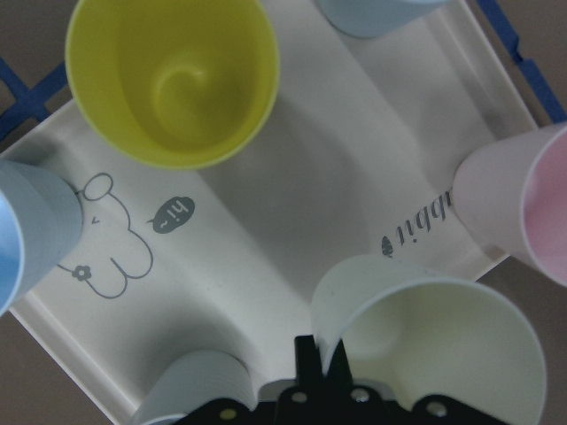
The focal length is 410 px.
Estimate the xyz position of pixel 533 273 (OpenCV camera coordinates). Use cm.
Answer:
(16.2, 3.9, 26.8)

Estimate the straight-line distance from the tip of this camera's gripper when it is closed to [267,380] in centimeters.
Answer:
11.5

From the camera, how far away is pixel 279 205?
247 mm

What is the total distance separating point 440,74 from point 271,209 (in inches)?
5.06

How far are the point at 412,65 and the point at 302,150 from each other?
0.266ft

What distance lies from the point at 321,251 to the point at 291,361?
0.242 ft

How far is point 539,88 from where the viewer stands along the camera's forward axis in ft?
0.831

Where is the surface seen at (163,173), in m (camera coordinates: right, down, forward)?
(-0.071, -0.023, 0.237)

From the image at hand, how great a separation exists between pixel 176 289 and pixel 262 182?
0.271ft

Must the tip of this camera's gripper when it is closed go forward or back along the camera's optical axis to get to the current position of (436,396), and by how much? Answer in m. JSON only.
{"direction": "back", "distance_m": 0.052}

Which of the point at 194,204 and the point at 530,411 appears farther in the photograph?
the point at 194,204

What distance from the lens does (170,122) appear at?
0.231 m

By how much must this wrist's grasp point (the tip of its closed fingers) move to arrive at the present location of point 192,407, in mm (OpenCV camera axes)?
(-52, 25, 14)

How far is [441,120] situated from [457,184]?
0.131 feet

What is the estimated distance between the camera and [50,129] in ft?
0.724

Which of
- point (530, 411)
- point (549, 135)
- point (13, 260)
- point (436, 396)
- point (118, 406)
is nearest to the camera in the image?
point (436, 396)

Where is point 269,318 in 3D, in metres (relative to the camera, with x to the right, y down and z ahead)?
(-0.010, 0.065, 0.256)

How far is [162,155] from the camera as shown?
0.565 ft

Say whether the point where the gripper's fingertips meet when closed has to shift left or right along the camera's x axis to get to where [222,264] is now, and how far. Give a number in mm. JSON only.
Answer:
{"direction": "left", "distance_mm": 51}

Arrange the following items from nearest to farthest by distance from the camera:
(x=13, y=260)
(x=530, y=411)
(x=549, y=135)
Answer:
(x=530, y=411), (x=549, y=135), (x=13, y=260)

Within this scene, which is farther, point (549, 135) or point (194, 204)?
point (194, 204)

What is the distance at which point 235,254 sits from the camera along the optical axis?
0.248m

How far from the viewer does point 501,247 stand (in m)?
0.208

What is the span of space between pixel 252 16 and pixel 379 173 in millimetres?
128

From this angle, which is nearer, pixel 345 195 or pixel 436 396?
pixel 436 396

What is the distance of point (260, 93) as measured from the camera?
177mm

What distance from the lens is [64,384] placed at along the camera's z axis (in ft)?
0.818
